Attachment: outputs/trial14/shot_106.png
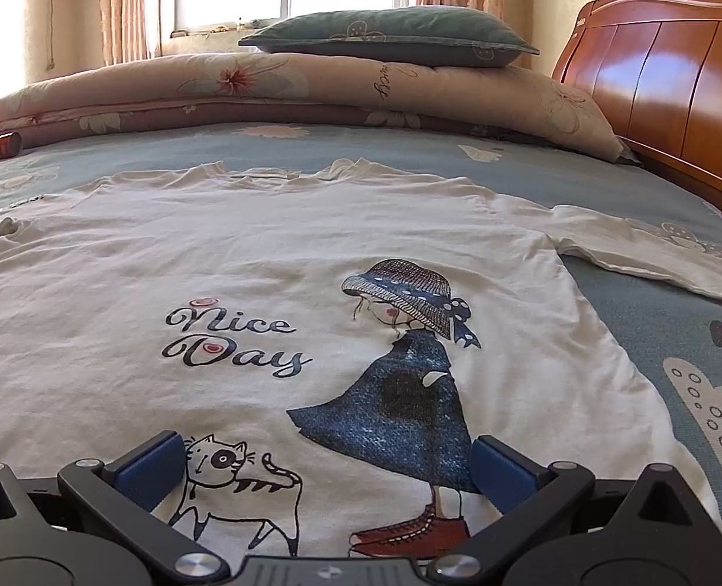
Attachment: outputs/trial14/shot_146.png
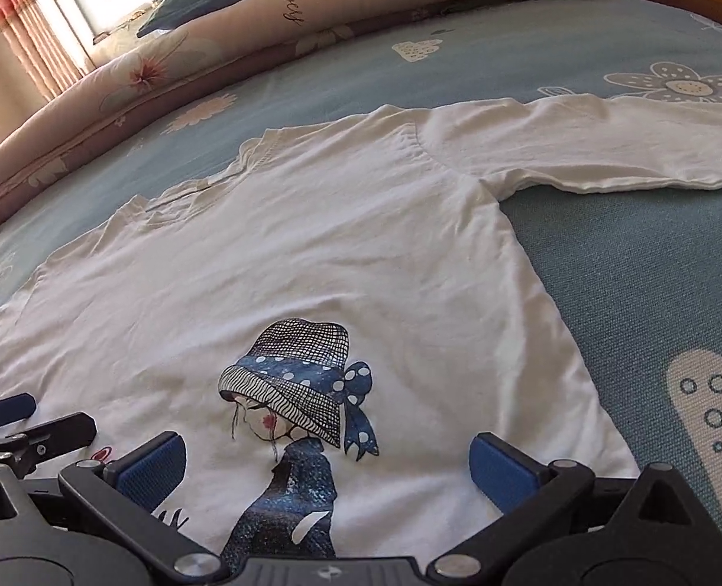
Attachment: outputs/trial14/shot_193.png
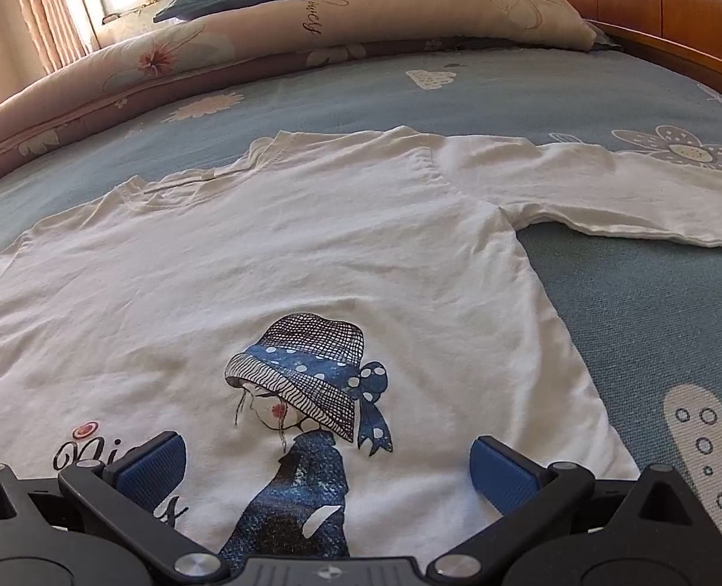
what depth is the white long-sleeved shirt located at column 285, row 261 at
25.1cm
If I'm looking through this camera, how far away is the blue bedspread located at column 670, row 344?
16.6cm
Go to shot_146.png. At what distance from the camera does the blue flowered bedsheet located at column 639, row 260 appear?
17.3cm
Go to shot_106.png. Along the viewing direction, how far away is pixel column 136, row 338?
19.3cm
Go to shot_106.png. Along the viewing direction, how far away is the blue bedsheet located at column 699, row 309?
26.4cm
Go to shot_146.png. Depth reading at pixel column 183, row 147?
54.9cm
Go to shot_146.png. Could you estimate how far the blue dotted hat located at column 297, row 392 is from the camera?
17.8cm
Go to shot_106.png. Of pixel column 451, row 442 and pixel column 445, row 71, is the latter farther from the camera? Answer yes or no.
yes
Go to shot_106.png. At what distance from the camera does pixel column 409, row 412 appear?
16.7cm
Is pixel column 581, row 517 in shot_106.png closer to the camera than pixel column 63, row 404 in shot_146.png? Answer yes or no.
yes
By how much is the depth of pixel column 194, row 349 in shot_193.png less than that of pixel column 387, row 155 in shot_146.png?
10.4cm
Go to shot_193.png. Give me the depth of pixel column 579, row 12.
89.2cm
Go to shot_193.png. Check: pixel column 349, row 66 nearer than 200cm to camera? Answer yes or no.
yes
